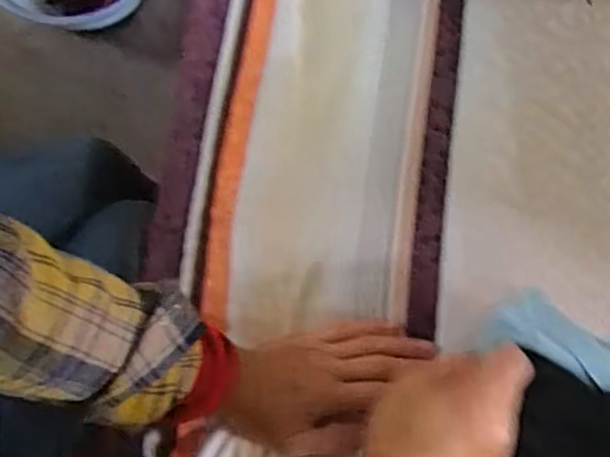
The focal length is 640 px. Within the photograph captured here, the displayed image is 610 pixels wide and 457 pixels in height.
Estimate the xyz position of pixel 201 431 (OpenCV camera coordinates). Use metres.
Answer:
(-0.080, 0.157, 0.507)

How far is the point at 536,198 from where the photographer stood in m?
0.508

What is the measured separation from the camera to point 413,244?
51.5 cm

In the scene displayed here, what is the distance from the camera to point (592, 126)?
53.3 cm

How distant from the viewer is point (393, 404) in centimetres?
37.4

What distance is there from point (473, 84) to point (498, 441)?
11.61 inches

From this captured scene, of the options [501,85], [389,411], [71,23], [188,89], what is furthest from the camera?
[71,23]

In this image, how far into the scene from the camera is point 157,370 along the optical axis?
0.432 metres

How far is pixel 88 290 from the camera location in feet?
1.336

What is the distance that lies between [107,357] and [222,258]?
14.5 centimetres

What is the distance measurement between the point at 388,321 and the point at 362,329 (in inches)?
0.81

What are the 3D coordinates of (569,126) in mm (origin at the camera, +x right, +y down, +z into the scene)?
(218, -85, 530)

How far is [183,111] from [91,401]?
288 millimetres

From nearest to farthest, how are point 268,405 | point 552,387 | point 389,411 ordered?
point 389,411 < point 552,387 < point 268,405

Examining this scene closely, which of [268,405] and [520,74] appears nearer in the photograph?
[268,405]

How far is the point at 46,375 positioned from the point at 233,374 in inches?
5.17

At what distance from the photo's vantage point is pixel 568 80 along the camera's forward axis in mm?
545

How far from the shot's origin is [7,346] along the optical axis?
0.379 meters

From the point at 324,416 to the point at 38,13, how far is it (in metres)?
1.072

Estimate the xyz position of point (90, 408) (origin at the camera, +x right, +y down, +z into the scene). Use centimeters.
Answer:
(-14.3, 11.9, 43.2)

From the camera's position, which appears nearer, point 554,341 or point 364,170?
point 554,341

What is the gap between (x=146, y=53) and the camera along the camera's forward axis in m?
1.326

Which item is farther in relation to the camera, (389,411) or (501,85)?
(501,85)
